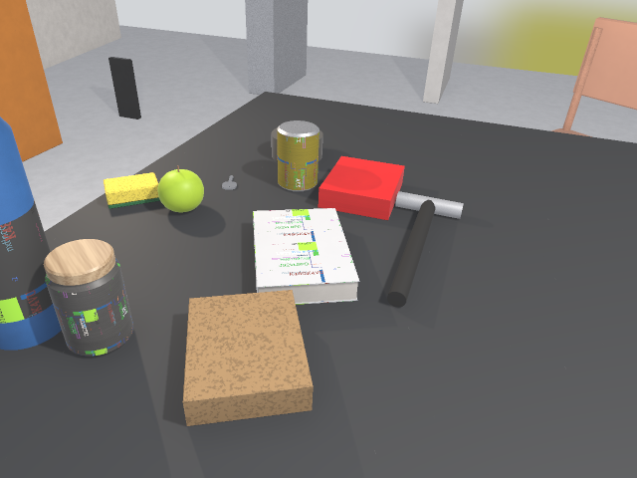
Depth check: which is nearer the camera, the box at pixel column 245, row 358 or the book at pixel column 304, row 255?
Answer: box
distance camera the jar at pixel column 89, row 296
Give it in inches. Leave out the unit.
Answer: 19.3
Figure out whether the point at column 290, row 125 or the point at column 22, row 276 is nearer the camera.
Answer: point at column 22, row 276
